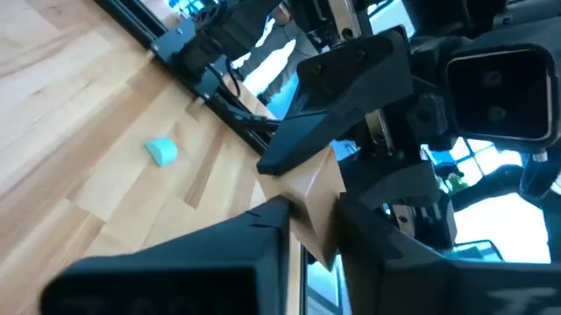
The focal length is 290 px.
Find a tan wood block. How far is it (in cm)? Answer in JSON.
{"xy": [310, 185], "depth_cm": 9.6}
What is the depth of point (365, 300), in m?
0.077
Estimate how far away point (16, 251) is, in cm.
22.3
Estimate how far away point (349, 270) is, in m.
0.088
